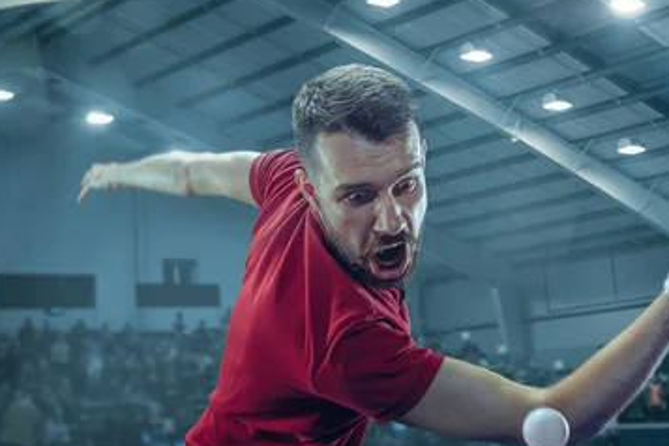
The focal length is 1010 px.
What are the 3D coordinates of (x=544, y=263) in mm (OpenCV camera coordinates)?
(4091, 784, 19578)

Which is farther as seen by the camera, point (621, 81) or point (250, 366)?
point (621, 81)

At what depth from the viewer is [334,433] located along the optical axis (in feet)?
6.80

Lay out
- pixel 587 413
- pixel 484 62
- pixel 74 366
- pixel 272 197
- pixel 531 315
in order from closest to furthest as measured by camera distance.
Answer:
1. pixel 587 413
2. pixel 272 197
3. pixel 74 366
4. pixel 484 62
5. pixel 531 315

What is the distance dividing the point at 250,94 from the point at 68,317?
3993 mm

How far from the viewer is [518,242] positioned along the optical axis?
1906cm

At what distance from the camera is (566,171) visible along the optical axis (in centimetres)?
1465

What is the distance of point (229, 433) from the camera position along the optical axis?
210cm

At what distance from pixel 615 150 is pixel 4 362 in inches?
354

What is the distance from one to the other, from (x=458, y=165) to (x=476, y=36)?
413cm

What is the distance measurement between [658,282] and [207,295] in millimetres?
7980

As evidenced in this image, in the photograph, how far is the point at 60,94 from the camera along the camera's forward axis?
577 inches

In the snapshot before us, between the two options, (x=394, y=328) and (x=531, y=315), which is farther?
(x=531, y=315)

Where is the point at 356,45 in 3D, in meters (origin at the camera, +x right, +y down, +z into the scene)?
(0.27, -2.08, 12.05)

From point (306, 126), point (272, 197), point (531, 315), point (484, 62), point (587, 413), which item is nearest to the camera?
point (587, 413)

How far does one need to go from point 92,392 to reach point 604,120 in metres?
7.80

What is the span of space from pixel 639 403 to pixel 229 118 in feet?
23.7

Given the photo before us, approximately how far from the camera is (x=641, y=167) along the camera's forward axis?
594 inches

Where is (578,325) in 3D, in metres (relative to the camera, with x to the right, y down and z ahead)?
(4.65, 1.94, 19.08)

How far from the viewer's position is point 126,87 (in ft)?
47.8

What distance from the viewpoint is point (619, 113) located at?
1360 centimetres

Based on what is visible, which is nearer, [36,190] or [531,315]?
[36,190]

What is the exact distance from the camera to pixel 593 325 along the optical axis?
18896mm
